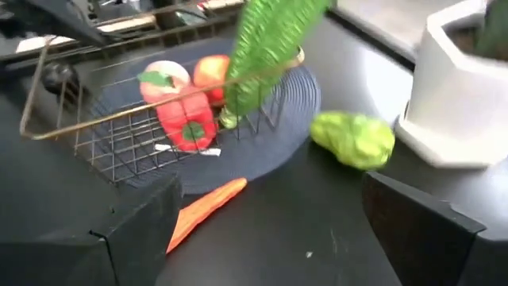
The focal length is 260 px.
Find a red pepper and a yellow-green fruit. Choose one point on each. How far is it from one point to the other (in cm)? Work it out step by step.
Red pepper: pixel (186, 115), depth ≈ 30.7 cm
Yellow-green fruit: pixel (355, 136), depth ≈ 29.2 cm
Gap in the image plane ≈ 19.7 cm
Depth gap = 30.7 - 29.2 = 1.5 cm
Distance = √(gap in the image plane² + depth gap²) = √(19.7² + 1.5²) = 19.8 cm
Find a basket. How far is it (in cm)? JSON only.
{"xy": [113, 132], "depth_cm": 39.4}
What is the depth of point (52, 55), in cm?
53.7
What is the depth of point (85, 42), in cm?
21.8
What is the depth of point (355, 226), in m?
0.277
